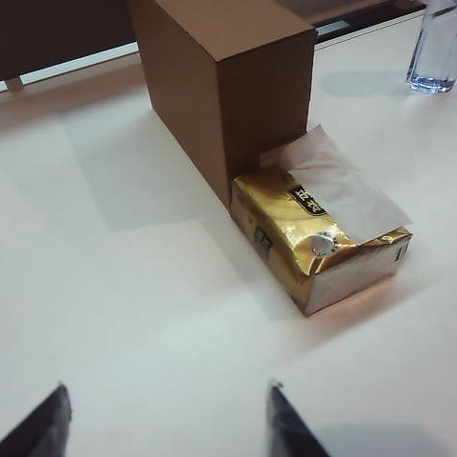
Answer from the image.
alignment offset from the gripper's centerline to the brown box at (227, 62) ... right: 2 cm; up: 3 cm
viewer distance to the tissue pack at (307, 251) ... 34 cm
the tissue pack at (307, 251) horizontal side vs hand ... right
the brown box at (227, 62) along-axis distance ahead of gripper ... 28 cm
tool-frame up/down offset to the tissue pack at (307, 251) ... down: 10 cm
